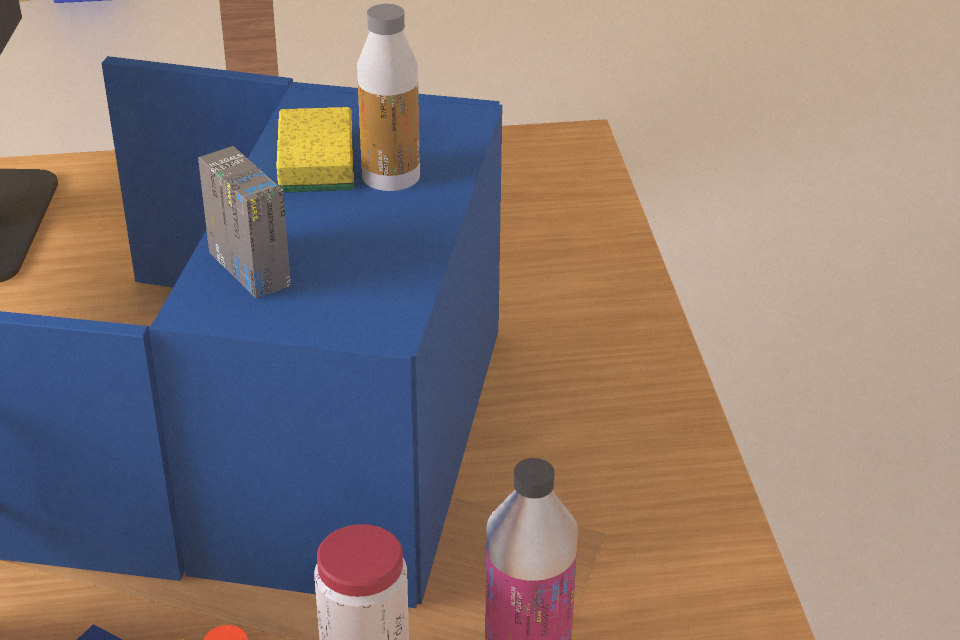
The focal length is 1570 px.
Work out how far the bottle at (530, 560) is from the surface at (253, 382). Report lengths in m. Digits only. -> 0.25
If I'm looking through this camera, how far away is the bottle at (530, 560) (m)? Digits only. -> 1.16
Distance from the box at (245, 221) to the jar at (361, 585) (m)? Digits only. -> 0.28
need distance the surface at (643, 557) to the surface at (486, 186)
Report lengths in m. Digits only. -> 0.36
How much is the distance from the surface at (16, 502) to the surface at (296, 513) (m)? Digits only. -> 0.24
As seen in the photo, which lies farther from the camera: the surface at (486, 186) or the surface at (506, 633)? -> surface at (486, 186)
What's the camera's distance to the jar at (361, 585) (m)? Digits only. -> 1.13
